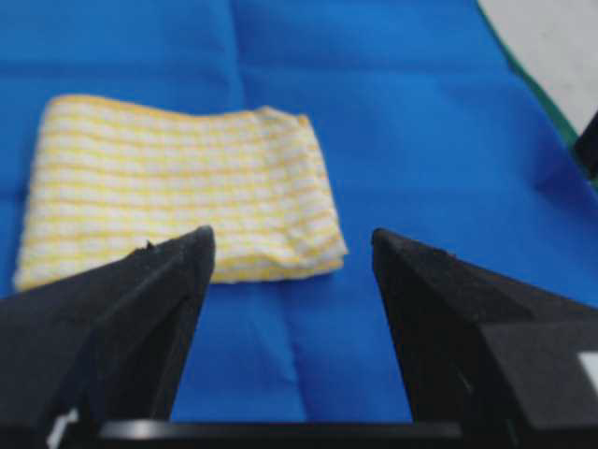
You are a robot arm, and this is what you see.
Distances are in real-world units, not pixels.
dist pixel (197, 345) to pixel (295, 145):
6 in
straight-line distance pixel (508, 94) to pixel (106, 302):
19 in
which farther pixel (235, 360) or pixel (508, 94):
Pixel (508, 94)
